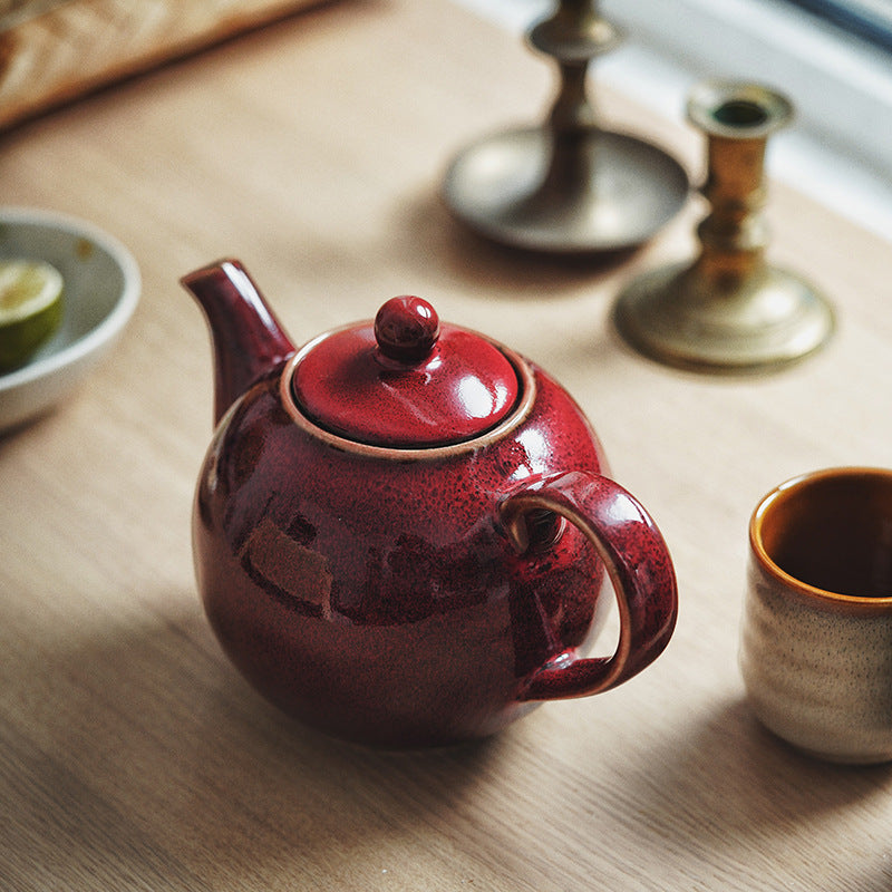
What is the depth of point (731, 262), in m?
1.03
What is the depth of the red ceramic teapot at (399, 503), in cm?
78.2
